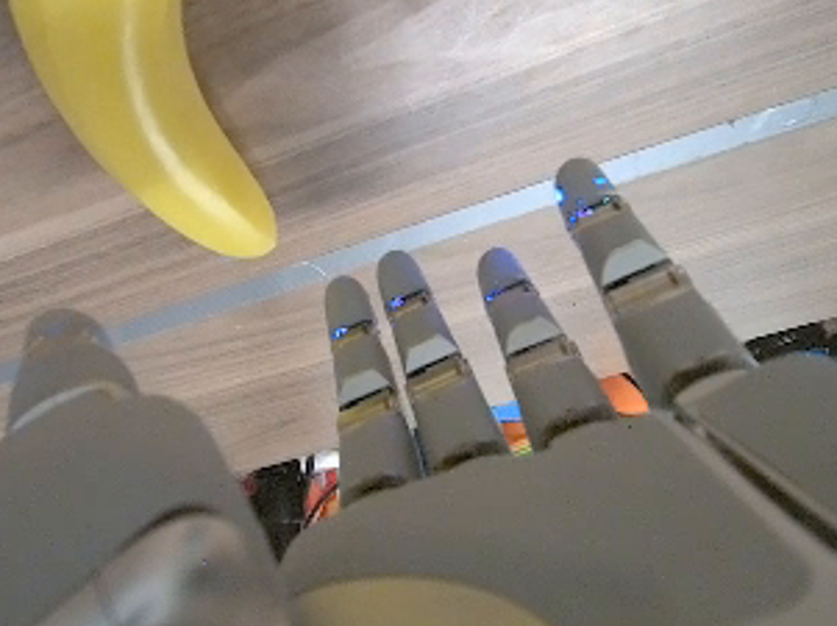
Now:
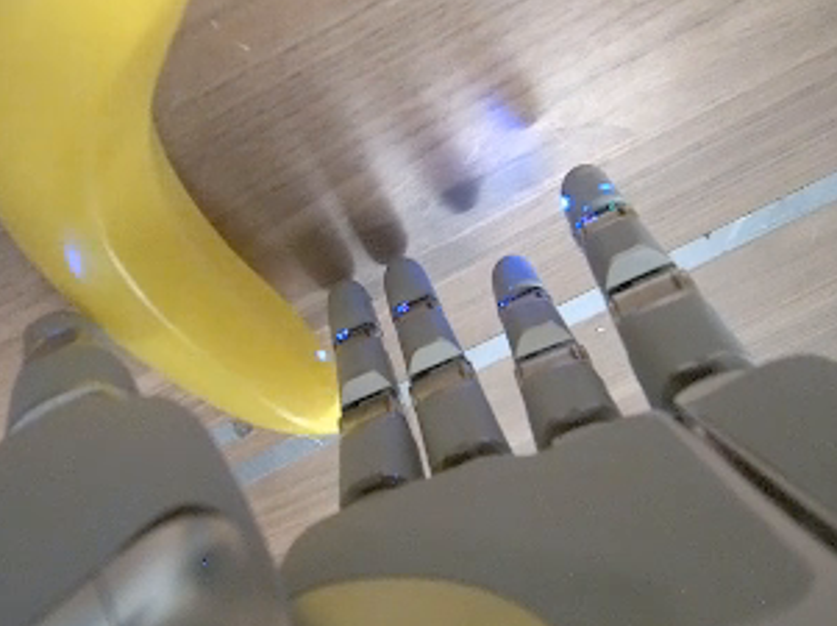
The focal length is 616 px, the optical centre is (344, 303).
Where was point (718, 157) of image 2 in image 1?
[758, 38]
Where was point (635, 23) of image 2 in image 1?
out of view
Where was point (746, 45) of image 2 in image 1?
out of view
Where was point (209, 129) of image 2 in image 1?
out of view
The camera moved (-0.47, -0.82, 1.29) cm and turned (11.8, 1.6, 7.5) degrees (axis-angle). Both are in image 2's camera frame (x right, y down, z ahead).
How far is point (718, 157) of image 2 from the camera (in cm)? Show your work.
Same point in image 1: (758, 38)
Lens distortion: small, but non-square pixels can throw off triangulation
Depth ≈ 21.8 cm
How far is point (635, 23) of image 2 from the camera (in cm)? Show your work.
Same point in image 1: out of view, so can't triangulate
Depth ≈ 16.8 cm
